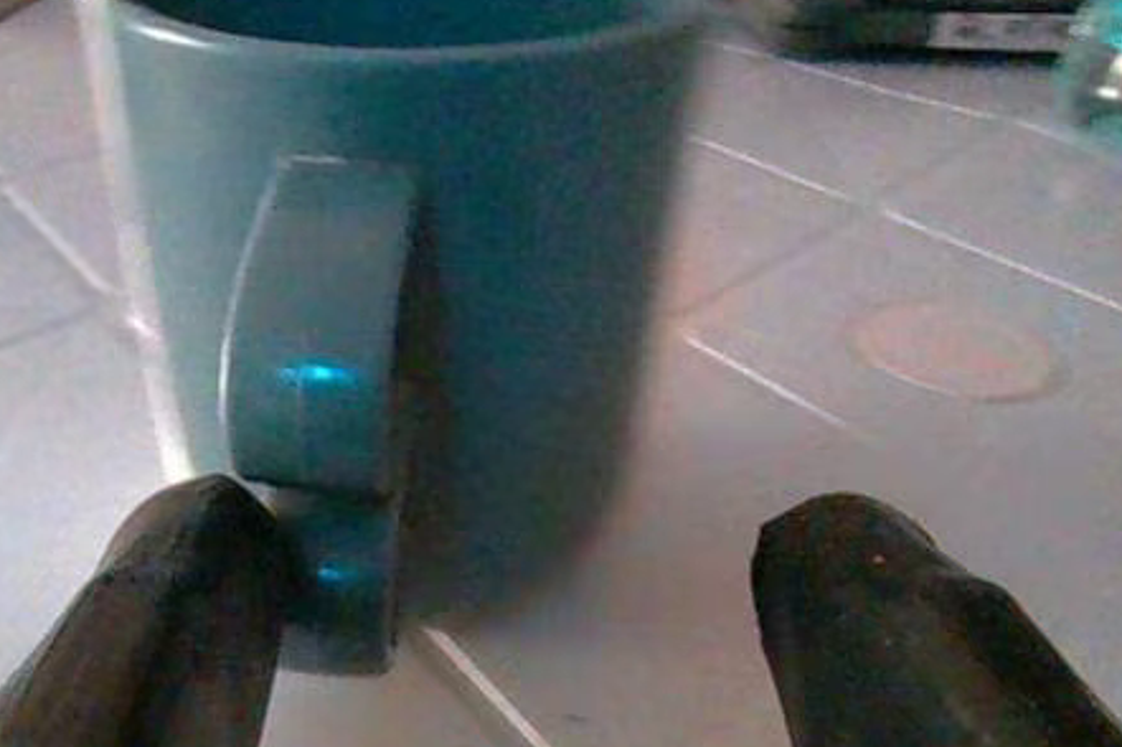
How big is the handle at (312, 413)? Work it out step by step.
Real size ≈ 5.1 cm
Endpoints: (302, 668), (323, 157)
Apparent size = sqrt((323 - 302)^2 + (668 - 157)^2) = 511 px
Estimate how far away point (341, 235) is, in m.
0.10
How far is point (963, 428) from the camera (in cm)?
20.5
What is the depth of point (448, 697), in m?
0.14
